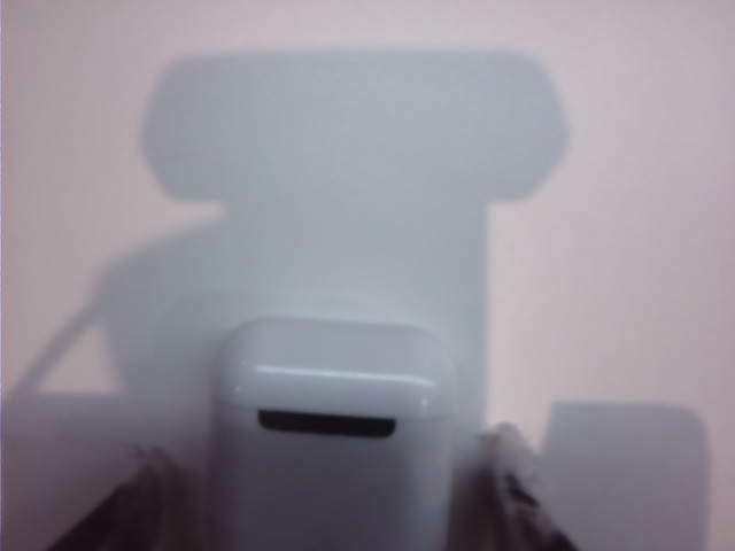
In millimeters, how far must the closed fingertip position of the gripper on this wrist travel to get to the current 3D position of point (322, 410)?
20

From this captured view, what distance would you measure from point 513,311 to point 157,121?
80mm

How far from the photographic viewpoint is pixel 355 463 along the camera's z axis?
0.271 feet

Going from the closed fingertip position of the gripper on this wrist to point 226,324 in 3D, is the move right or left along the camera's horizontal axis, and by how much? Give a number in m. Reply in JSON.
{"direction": "left", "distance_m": 0.021}

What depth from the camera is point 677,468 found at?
0.10m

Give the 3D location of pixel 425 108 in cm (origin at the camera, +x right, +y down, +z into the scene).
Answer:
(1.0, -3.2, 10.2)

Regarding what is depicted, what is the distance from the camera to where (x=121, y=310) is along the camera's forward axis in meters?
0.11

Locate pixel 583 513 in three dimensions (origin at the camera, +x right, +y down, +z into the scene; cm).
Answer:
(4.1, 4.7, 10.2)

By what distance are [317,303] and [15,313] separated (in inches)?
2.44

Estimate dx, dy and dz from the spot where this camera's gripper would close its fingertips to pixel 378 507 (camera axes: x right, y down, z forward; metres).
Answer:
(0.010, 0.000, -0.013)

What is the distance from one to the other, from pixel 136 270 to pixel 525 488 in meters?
0.09

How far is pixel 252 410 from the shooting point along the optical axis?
83 millimetres

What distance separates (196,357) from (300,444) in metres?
0.03

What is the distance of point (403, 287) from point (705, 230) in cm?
5.9

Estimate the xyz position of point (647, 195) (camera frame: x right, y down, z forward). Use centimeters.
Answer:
(5.2, -1.5, 10.1)

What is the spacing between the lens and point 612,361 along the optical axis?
101 mm

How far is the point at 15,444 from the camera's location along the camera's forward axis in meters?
0.11

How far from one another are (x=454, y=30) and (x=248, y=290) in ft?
0.21

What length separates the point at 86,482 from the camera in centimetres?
10.7

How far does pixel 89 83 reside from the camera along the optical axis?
105mm

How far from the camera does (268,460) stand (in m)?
0.08
